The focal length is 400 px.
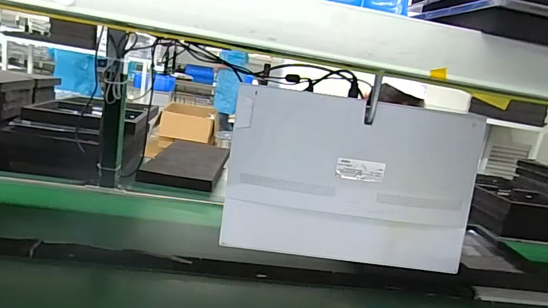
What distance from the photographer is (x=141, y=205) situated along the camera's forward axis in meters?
1.077

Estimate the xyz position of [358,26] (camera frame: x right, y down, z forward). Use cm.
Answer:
(7.7, -11.6, 36.6)

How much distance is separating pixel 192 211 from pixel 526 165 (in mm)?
1217

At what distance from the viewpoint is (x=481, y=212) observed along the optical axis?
133.2cm

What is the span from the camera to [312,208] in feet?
2.195

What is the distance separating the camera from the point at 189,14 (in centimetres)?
35.6

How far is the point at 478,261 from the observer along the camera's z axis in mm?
968

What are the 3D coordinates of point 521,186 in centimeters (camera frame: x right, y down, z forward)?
(90.2, 12.0, 145.9)

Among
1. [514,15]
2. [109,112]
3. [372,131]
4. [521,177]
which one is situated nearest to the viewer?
[514,15]

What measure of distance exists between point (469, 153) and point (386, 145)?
0.505 ft

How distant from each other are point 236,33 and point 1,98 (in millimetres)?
934

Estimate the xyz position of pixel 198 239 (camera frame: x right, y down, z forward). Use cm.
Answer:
(-21.1, 24.0, 112.5)

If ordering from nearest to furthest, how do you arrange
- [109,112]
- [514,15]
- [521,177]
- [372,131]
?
[514,15] < [372,131] < [109,112] < [521,177]

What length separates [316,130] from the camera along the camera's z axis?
2.135ft

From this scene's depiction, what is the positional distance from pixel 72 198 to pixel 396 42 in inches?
35.70

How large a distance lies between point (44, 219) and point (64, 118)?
10.29 inches

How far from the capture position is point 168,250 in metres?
1.102

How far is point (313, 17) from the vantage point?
36.2 centimetres

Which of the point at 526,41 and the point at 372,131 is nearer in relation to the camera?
the point at 526,41

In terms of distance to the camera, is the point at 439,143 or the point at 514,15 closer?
the point at 514,15

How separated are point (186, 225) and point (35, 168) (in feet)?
1.382

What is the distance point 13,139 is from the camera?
104.1 centimetres

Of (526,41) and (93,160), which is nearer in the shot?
(526,41)
